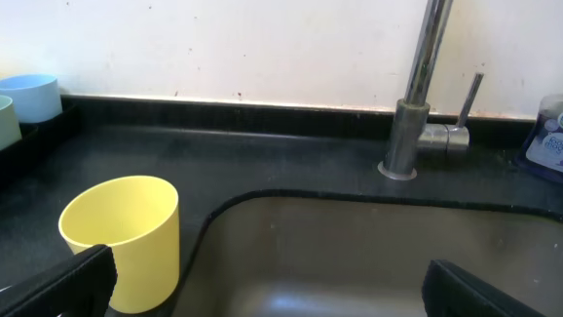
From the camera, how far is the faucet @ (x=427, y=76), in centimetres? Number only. 36.4
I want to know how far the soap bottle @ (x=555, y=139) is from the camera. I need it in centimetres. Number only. 40.2
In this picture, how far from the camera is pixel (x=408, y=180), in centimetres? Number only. 39.8
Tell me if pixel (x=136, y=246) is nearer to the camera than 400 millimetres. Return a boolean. true
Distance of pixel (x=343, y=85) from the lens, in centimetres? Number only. 47.7
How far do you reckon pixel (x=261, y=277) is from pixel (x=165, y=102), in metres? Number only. 0.320
